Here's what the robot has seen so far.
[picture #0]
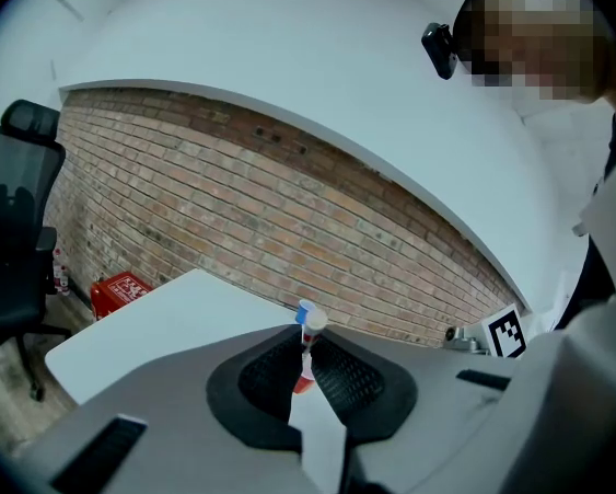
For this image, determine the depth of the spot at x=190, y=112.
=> The distance between the camera and the spot at x=190, y=112 comes out to 0.545m.
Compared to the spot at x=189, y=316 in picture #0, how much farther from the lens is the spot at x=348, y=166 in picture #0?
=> From the camera, the spot at x=348, y=166 in picture #0 is more distant than the spot at x=189, y=316 in picture #0 by 0.261m.
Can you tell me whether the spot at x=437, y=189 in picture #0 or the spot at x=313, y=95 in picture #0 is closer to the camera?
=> Between the spot at x=437, y=189 in picture #0 and the spot at x=313, y=95 in picture #0, the one that comes first in depth is the spot at x=313, y=95 in picture #0.
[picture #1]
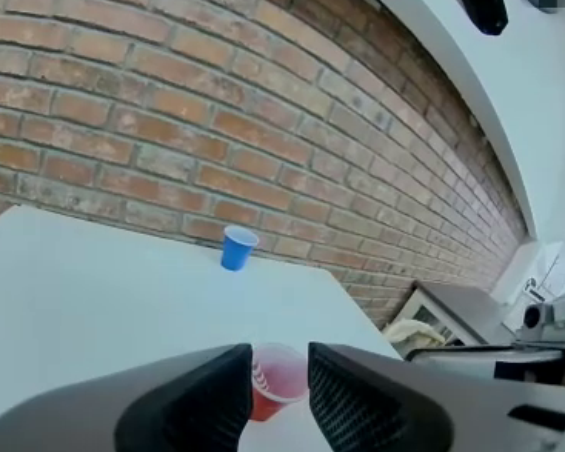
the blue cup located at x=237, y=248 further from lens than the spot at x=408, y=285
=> No
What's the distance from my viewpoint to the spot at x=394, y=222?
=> The distance between the camera and the spot at x=394, y=222 comes out to 0.792m.
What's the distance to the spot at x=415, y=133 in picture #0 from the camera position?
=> The distance from the camera to the spot at x=415, y=133 in picture #0 is 0.514m.
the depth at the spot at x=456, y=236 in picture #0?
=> The estimated depth of the spot at x=456, y=236 in picture #0 from the camera is 0.775m.
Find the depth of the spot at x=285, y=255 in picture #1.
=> The spot at x=285, y=255 in picture #1 sits 0.670m from the camera.
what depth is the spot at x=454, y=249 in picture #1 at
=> Along the camera's viewing axis, the spot at x=454, y=249 in picture #1 is 1.102m out.
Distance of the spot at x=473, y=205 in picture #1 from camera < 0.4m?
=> No
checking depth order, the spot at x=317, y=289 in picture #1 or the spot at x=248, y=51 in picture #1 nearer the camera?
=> Between the spot at x=317, y=289 in picture #1 and the spot at x=248, y=51 in picture #1, the one that comes first in depth is the spot at x=248, y=51 in picture #1.
